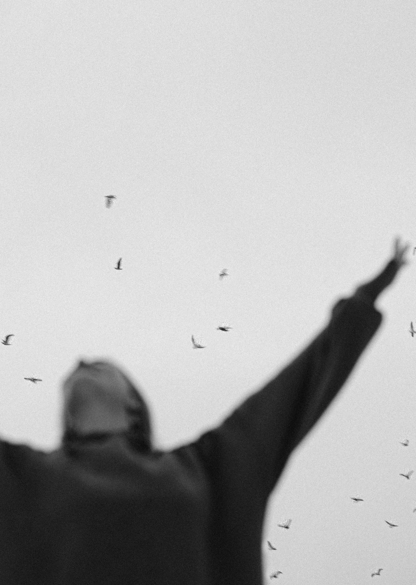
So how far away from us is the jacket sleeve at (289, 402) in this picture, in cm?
261.5 centimeters
